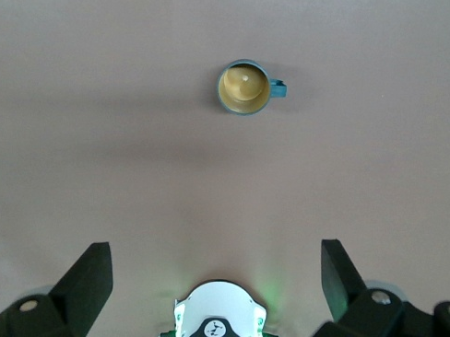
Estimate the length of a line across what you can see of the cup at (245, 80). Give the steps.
Real span ≈ 9.3 cm
Opposite edges: (234, 61), (262, 108)
Span in the image = √((262 - 234)² + (108 - 61)²) = 55 px
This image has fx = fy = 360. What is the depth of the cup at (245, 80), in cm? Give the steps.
Distance from the camera = focal length × real span / span in the image = 360 × 9.3 / 55 = 60.9 cm
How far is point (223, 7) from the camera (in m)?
0.598
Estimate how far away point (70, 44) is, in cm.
62.1
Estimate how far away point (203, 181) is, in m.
0.674
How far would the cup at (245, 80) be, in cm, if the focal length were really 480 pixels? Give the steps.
Distance from the camera = focal length × real span / span in the image = 480 × 9.3 / 55 = 81.2 cm
